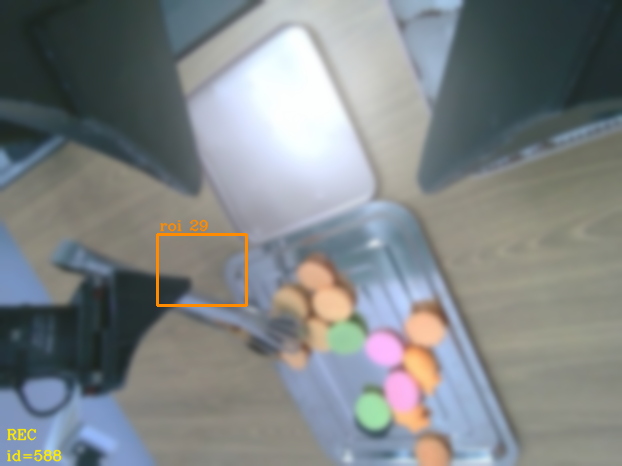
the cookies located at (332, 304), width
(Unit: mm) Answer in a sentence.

I'd estimate 46 millimetres.

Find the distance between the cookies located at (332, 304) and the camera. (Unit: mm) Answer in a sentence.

The camera is 426 millimetres from the cookies located at (332, 304).

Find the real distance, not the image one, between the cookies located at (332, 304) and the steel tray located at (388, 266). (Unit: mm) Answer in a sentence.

I get 78 millimetres.

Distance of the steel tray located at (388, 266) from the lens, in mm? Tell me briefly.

About 395 millimetres from the camera.

